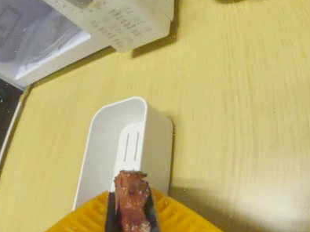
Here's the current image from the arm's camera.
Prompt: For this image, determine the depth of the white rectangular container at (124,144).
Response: 0.240 m.

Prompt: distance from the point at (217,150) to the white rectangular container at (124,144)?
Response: 0.090 m.

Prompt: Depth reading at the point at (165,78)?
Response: 0.276 m.

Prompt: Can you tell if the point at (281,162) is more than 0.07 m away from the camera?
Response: Yep.

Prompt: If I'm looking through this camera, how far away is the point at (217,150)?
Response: 0.203 m.

